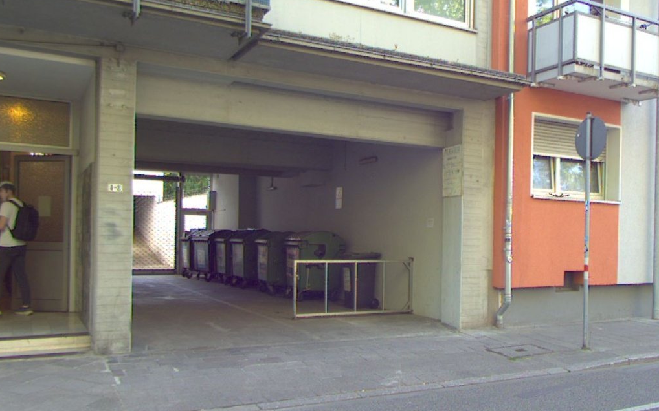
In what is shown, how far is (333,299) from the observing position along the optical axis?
12.8m

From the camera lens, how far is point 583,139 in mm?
8669

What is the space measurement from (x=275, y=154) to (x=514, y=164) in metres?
5.80

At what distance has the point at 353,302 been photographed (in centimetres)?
1218

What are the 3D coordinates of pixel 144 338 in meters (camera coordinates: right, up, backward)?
(-2.29, -1.62, -8.20)

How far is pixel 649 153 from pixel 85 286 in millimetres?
9859

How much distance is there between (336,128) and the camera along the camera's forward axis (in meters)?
9.64

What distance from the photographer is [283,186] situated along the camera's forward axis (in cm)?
1723

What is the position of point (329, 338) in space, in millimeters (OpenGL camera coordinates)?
(12, -1717, -8495)

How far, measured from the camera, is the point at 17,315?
30.8ft

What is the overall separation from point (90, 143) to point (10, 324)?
2.31 meters

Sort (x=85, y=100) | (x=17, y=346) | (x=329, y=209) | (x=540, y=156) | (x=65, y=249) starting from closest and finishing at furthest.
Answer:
(x=17, y=346), (x=85, y=100), (x=65, y=249), (x=540, y=156), (x=329, y=209)

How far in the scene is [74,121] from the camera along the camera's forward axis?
994cm

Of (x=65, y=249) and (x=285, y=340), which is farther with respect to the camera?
(x=65, y=249)

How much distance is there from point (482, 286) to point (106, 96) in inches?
239

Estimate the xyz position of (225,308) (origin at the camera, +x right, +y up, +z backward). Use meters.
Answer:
(-1.78, -1.72, -11.22)

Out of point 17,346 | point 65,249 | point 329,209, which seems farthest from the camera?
point 329,209

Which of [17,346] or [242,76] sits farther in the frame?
[242,76]

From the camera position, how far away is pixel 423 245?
1112 cm

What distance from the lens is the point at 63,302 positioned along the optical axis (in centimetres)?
979

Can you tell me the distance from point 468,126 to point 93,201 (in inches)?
220

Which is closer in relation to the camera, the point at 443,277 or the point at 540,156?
the point at 443,277

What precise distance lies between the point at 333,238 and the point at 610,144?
5762mm
